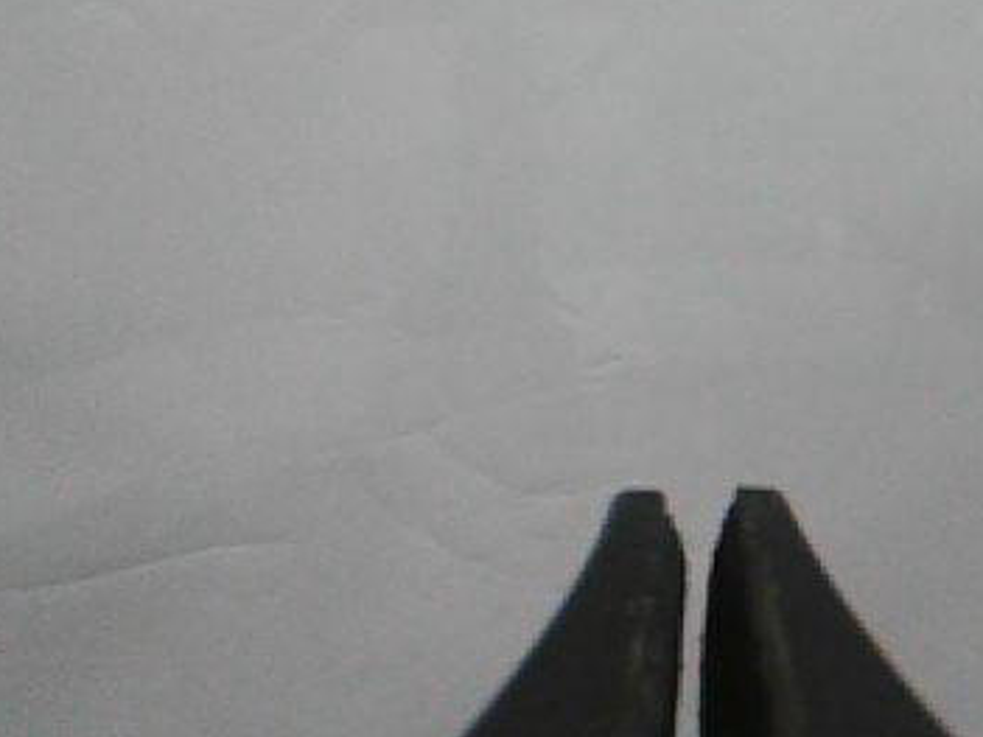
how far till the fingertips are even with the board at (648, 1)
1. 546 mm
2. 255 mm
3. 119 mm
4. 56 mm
3
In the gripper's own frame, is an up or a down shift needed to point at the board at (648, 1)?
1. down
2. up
2
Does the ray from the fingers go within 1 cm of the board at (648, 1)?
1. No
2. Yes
1
